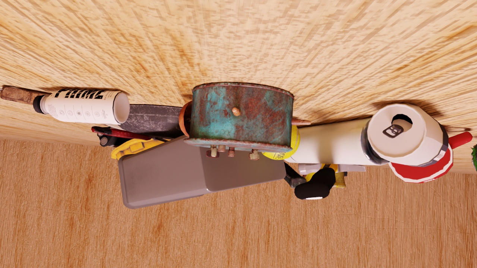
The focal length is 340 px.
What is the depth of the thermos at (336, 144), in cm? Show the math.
Opposite edges: (285, 160), (386, 160)
Actual span across the line of sight ≈ 16.5 cm
Span in pixels = 386 - 285 = 101 px
Distance = focal length * actual span / span in pixels = 340 * 16.5 / 101 = 55.5 cm
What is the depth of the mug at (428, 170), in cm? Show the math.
Opposite edges: (392, 171), (472, 137)
Actual span across the line of sight ≈ 13.3 cm
Span in pixels = sqrt((472 - 392)^2 + (171 - 137)^2) = 87 px
Distance = focal length * actual span / span in pixels = 340 * 13.3 / 87 = 52.0 cm
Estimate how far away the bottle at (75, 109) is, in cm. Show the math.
Opposite edges: (33, 103), (130, 108)
Actual span across the line of sight ≈ 11.9 cm
Span in pixels = sqrt((130 - 33)^2 + (108 - 103)^2) = 97 px
Distance = focal length * actual span / span in pixels = 340 * 11.9 / 97 = 41.7 cm
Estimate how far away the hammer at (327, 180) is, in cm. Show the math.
Opposite edges: (298, 198), (359, 165)
Actual span across the line of sight ≈ 10.9 cm
Span in pixels = sqrt((359 - 298)^2 + (198 - 165)^2) = 69 px
Distance = focal length * actual span / span in pixels = 340 * 10.9 / 69 = 53.7 cm
